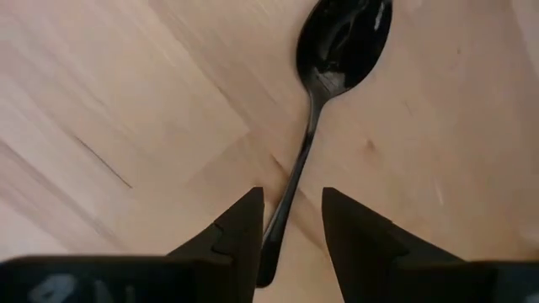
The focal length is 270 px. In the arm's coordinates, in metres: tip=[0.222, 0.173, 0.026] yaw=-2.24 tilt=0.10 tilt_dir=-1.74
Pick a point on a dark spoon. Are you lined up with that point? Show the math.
Dark spoon: at (338, 50)
Going straight down, the gripper lands at: (283, 166)
Gap right in the picture ≈ 0.023 m
Gap up in the picture ≈ 0.056 m
Picture right, in the arm's axes = (cos(yaw), sin(yaw)) = (cos(-2.24), sin(-2.24)) = (-0.620, -0.784)
Picture up, in the arm's axes = (-sin(yaw), cos(yaw)) = (0.784, -0.620)
Move = gap right · picture right + gap up · picture up = 0.023 · (-0.620, -0.784) + 0.056 · (0.784, -0.620) = (0.030, -0.053) m
New position = tip + move = (0.222, 0.173) + (0.030, -0.053) = (0.252, 0.120) m
Distance to move = √(0.030² + (-0.053)²) = 0.061 m
Lined up (within 0.02 m)? 0.061 ≥ 0.02, so no
